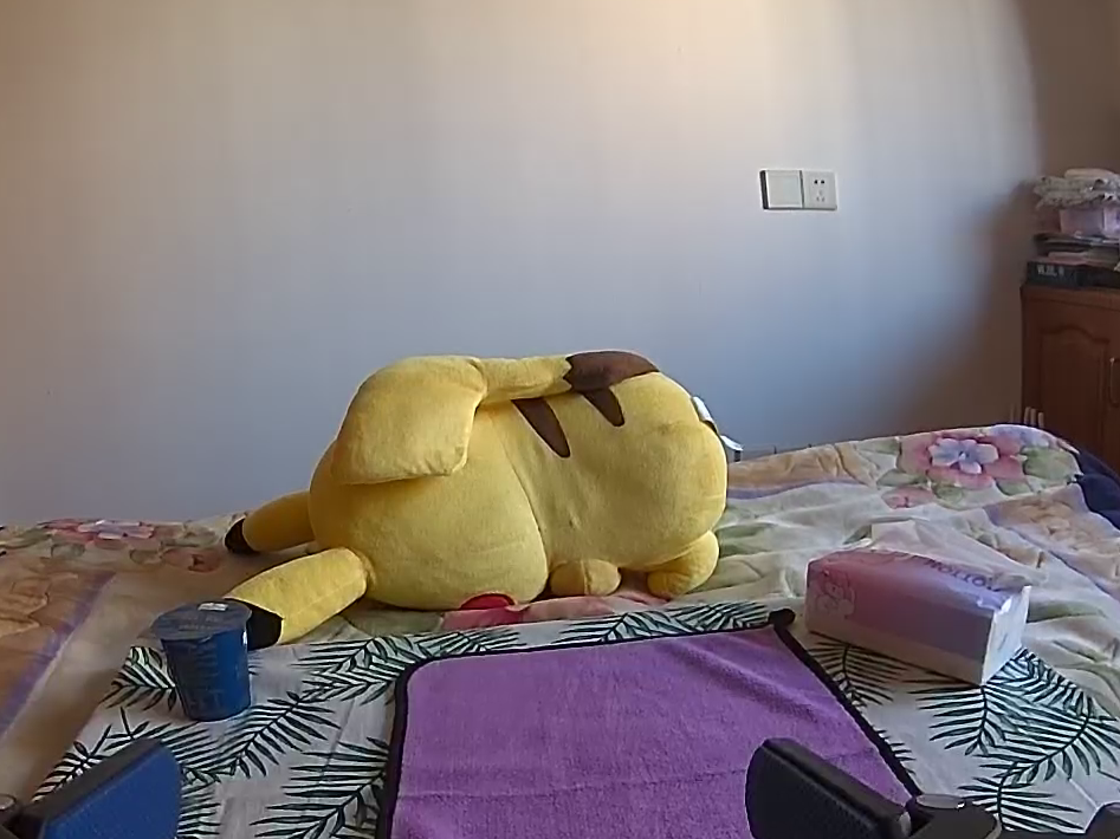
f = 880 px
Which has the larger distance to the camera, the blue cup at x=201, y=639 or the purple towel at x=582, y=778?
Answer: That's the blue cup.
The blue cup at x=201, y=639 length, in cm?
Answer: That's around 8.1 cm.
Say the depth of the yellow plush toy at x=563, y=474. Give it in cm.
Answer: It's about 78.3 cm away.
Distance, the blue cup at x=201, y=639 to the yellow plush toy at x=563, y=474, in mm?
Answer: Close to 366 mm.
